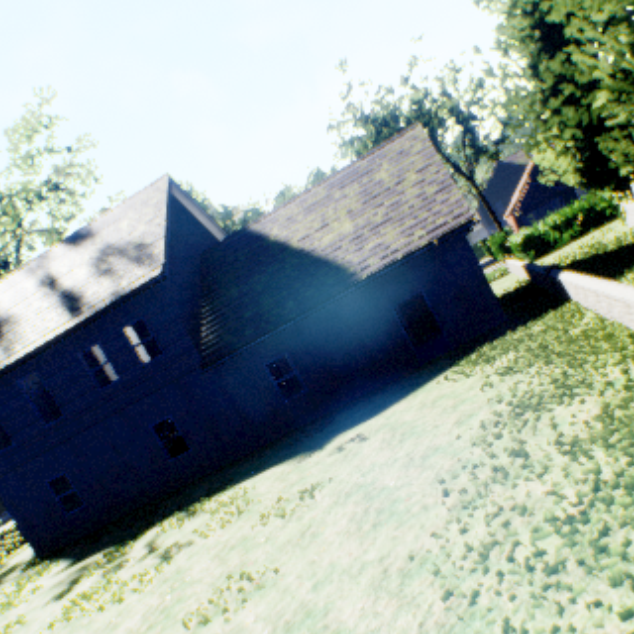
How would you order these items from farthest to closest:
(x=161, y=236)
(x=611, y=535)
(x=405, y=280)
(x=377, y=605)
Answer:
(x=161, y=236), (x=405, y=280), (x=377, y=605), (x=611, y=535)

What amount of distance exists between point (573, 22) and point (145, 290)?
1749 centimetres

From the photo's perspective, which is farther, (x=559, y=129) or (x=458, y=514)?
(x=559, y=129)

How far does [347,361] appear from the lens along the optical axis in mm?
21595

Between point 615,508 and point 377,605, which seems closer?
point 615,508

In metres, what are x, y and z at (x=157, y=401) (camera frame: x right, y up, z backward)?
(-5.70, -3.14, -23.31)

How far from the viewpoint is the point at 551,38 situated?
540 inches

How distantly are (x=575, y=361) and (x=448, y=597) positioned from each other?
6.50m

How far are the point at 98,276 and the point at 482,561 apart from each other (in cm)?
2170

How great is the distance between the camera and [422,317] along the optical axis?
28431 millimetres

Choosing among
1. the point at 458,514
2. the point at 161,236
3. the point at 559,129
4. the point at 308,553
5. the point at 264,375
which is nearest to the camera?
the point at 458,514

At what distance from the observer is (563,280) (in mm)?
16802

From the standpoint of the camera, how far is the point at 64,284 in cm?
2611

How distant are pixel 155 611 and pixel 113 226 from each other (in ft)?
64.5

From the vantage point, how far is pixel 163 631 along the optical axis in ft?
30.0

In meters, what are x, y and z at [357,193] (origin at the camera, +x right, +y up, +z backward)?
(1.62, 4.58, -24.35)

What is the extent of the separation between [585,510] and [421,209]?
55.0 feet

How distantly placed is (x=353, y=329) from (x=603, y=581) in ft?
55.3

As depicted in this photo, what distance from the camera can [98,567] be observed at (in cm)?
1671

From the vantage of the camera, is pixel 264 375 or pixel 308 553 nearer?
pixel 308 553

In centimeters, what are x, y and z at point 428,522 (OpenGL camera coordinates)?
(143, -261, -774)

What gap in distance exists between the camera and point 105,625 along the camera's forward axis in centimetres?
1105

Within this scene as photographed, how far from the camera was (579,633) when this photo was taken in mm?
4272
